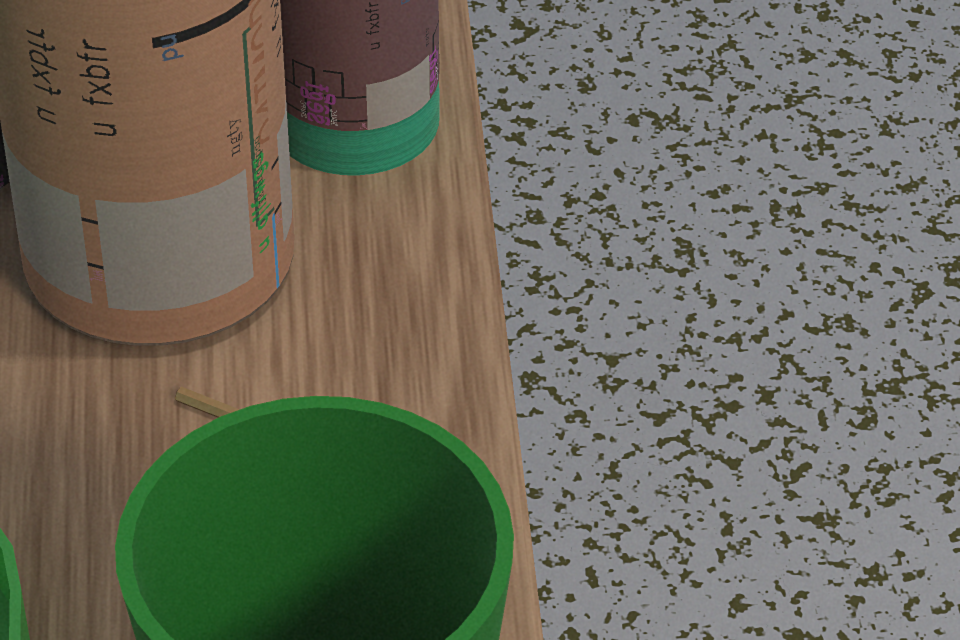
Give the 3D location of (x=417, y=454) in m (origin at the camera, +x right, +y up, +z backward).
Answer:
(-0.012, -0.025, -0.542)

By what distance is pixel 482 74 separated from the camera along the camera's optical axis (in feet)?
6.90

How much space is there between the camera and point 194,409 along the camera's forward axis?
684mm

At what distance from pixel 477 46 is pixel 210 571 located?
159.0cm

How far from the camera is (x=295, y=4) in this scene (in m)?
0.71

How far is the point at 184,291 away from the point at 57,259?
0.03 meters

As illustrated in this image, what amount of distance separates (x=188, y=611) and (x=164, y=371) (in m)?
0.15

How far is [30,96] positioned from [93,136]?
1.7 centimetres

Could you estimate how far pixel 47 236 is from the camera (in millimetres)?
678

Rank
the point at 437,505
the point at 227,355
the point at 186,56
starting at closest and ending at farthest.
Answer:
1. the point at 437,505
2. the point at 186,56
3. the point at 227,355

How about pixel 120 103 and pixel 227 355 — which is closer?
pixel 120 103

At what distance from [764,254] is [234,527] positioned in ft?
4.73

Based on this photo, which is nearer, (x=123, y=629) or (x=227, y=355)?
(x=123, y=629)

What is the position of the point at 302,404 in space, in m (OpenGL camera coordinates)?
(-0.033, -0.016, -0.542)

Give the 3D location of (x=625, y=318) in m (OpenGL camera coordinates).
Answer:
(0.096, 0.001, -1.929)

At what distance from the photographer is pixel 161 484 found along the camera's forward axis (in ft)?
1.74

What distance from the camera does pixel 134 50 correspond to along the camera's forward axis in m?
0.63

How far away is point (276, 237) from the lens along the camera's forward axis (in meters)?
0.69

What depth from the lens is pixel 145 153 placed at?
2.131ft

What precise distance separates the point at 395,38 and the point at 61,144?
0.10 meters

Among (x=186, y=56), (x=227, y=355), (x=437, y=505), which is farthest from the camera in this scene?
(x=227, y=355)

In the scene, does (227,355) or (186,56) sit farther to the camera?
(227,355)

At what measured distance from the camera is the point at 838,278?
1.96m
